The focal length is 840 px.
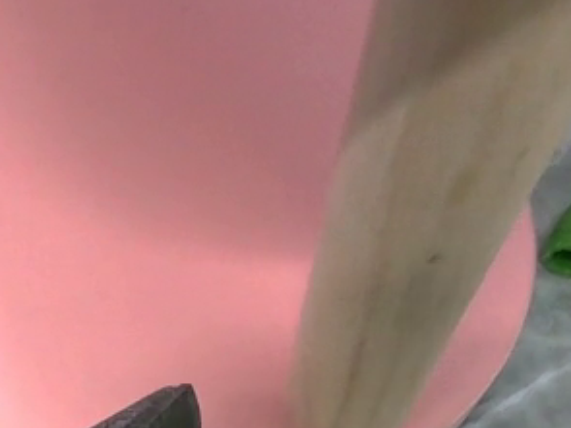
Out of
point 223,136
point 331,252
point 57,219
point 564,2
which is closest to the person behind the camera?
point 564,2

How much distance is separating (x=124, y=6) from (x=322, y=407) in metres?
0.16

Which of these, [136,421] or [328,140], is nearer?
[136,421]

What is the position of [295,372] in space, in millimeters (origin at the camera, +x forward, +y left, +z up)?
(187, -2, -36)

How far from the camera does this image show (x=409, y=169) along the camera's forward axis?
11.3 centimetres

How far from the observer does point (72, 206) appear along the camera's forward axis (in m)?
0.23

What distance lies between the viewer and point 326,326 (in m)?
0.16

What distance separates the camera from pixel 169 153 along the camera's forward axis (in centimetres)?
24.8

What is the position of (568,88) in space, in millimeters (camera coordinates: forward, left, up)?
(99, -34, 15)

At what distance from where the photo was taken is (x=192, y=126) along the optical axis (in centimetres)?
25.6

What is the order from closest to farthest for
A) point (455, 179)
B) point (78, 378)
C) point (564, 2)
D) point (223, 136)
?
point (564, 2) < point (455, 179) < point (78, 378) < point (223, 136)

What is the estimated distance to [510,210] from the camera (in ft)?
0.40

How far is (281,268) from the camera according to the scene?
0.23 meters

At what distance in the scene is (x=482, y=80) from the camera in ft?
0.32

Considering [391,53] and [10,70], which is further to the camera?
[10,70]

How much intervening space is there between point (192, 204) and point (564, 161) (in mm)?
145

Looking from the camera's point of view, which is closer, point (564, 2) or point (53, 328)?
point (564, 2)

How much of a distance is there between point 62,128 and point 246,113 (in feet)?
0.17

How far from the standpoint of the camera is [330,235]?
0.14 m

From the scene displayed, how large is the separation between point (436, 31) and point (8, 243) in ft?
0.52

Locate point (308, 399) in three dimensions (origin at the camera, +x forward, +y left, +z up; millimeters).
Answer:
(183, -5, -41)

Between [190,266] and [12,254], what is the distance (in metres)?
0.04
